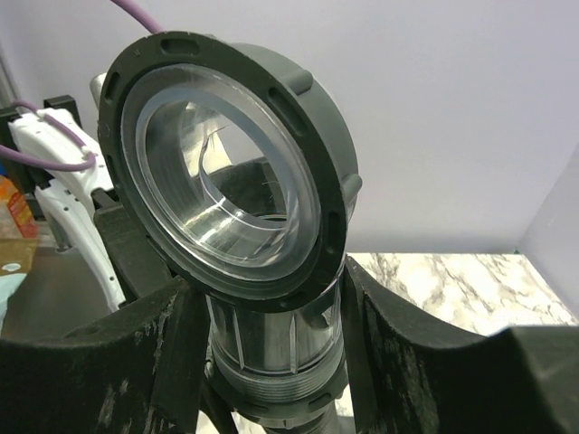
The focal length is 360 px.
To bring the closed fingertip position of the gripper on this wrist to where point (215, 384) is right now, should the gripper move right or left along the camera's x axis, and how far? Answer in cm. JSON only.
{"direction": "left", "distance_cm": 2.4}

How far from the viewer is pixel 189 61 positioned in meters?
0.073

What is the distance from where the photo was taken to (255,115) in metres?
0.074

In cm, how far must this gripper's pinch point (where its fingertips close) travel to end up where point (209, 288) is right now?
5.1

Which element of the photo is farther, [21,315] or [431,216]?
[431,216]

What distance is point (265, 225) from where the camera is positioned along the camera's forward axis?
0.357 ft

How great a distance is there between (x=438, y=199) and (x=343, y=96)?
321mm

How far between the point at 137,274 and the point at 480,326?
2.220 feet

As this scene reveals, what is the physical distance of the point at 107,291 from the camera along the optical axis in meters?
0.470

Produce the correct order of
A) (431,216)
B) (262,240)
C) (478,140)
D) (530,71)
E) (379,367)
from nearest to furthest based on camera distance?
(379,367), (262,240), (530,71), (478,140), (431,216)

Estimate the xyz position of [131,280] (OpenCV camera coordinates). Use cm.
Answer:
(-7.6, 2.9, 16.8)

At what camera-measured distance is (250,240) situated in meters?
0.103

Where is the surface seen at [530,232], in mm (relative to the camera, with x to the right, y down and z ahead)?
(563, 33, 829)

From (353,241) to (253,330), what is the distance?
0.724 metres

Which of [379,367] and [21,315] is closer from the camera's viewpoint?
[379,367]

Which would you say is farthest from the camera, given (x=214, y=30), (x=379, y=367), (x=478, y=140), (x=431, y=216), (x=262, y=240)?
(x=431, y=216)

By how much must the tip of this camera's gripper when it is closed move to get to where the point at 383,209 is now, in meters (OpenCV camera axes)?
(0.204, -0.041, 0.623)

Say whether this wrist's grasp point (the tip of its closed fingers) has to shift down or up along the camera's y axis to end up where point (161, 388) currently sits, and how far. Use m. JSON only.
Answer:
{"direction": "down", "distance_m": 0.021}

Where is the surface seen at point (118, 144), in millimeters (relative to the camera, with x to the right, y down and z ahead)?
(-44, -19, 90)

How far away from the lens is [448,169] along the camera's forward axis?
0.720 m

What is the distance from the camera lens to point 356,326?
4.24 inches

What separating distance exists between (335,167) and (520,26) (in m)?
0.678

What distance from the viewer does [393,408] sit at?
72mm

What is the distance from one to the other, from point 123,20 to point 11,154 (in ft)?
0.904

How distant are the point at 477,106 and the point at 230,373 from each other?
2.221 ft

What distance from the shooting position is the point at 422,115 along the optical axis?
2.120 ft

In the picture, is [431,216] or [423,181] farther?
[431,216]
